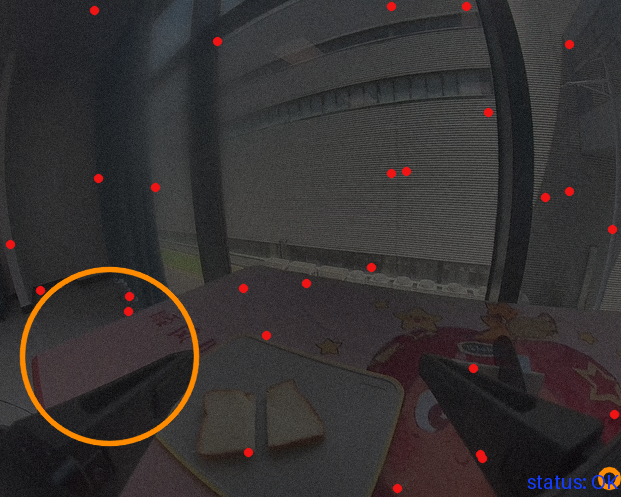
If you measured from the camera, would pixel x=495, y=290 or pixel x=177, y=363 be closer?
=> pixel x=177, y=363
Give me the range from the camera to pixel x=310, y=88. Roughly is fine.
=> 0.92 metres
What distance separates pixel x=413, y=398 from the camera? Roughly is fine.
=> 0.23 metres
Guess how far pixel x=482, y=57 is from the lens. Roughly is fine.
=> 0.55 metres
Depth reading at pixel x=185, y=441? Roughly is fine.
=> 0.18 metres
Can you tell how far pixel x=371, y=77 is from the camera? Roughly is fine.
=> 0.78 metres
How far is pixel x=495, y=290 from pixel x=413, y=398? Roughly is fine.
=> 0.67 metres
